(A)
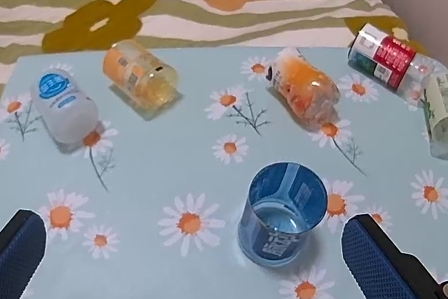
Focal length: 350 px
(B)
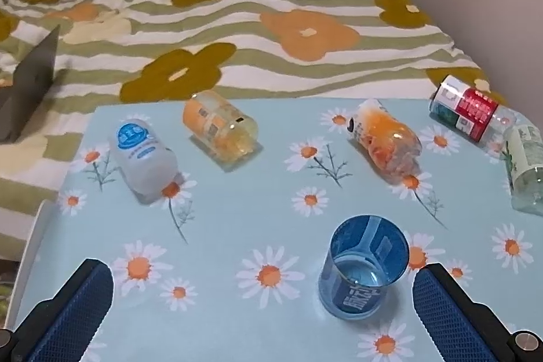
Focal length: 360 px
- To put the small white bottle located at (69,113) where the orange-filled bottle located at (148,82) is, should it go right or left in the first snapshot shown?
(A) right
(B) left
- (A)
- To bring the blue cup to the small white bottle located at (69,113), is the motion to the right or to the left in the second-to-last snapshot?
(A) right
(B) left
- (B)
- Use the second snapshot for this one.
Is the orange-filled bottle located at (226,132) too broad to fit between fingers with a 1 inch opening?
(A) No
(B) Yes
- (B)
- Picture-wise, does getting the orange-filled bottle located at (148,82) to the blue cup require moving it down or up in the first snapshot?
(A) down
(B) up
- (A)
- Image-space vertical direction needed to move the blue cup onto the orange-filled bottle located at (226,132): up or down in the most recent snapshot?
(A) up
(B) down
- (A)
